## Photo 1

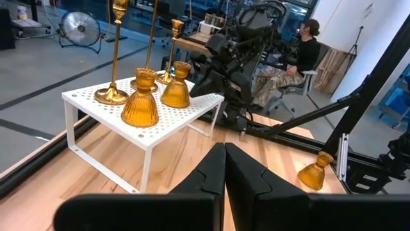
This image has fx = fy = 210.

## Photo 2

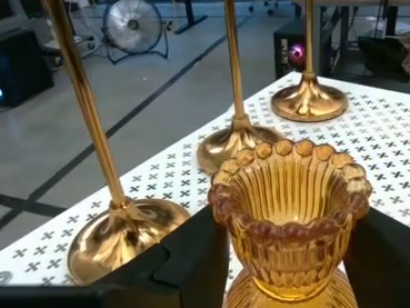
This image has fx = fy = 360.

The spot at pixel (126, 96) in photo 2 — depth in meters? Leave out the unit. 2.99
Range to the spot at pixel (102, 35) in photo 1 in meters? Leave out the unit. 4.05
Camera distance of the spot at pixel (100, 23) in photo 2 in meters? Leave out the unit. 4.34
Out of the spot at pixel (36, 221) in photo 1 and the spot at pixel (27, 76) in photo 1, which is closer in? spot at pixel (36, 221) in photo 1
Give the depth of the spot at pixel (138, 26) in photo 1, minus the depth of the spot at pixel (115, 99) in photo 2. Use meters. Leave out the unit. 1.63
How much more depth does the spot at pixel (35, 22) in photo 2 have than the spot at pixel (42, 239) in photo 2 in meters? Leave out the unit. 3.24
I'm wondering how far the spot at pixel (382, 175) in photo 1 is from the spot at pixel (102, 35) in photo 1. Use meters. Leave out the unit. 4.63
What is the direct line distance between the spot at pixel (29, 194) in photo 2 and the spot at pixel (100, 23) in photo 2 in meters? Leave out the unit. 2.89
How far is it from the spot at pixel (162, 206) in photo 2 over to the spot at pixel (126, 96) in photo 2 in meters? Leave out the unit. 2.89
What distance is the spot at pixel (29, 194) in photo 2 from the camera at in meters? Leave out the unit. 2.04
